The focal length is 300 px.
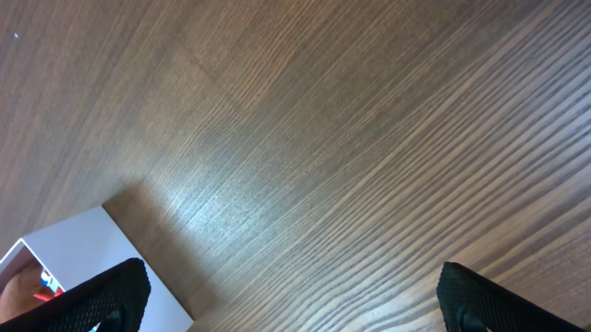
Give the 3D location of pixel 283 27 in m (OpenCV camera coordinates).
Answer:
(-0.008, -0.121, 0.263)

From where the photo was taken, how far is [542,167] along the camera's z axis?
0.232 m

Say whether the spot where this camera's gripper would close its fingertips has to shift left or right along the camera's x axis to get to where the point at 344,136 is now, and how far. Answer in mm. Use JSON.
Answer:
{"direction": "right", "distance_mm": 47}

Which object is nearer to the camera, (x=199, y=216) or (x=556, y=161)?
(x=556, y=161)

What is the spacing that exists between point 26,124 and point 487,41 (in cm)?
51.5

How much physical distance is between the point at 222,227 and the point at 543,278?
0.989 feet

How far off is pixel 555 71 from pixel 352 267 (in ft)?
0.757

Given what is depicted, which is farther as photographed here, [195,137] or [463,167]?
[195,137]

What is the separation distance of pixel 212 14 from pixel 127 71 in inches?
4.62

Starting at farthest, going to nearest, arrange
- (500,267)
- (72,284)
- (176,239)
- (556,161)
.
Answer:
(176,239) > (72,284) > (500,267) > (556,161)

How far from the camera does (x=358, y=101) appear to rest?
0.851 feet

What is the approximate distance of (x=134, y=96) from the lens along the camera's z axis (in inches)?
12.74

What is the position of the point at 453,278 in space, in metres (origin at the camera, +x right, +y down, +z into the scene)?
(0.047, 0.033, 0.086)

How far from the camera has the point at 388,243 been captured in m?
0.281

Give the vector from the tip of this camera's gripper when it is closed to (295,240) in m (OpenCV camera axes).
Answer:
(0.003, 0.043, 0.214)

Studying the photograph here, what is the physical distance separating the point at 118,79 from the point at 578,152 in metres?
0.426

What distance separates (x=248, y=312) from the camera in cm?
34.8

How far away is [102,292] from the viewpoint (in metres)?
0.073

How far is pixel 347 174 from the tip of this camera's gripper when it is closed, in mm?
191

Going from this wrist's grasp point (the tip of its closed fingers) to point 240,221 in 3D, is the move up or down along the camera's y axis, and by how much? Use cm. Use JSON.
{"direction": "down", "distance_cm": 2.6}

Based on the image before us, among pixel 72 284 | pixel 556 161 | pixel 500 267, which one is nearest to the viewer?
pixel 556 161

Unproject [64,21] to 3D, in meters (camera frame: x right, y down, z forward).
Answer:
(-0.252, -0.158, 0.328)

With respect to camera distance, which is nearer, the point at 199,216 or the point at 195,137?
the point at 195,137

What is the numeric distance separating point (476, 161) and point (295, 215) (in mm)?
168

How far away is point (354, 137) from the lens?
267mm

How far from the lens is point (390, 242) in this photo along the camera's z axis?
28.1 centimetres

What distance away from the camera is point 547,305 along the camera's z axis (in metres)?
0.255
